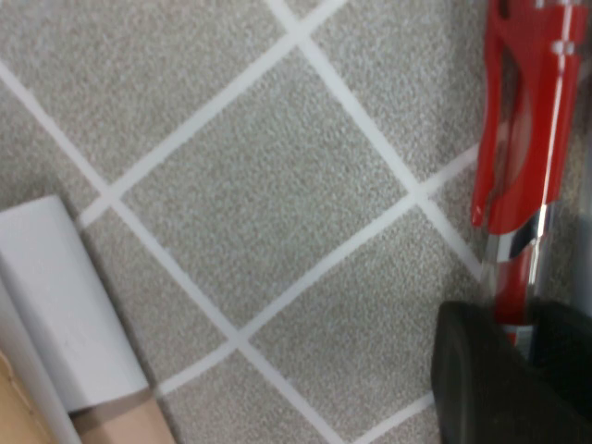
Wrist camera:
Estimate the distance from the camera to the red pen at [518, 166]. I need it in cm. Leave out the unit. 10.2
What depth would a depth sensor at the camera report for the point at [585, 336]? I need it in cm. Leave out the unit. 9.7
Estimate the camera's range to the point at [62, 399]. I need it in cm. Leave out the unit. 11.9
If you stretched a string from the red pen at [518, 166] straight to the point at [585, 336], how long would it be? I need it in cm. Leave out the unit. 3.2
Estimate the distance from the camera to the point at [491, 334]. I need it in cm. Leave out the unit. 9.7
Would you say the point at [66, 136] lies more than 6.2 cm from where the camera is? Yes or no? Yes.
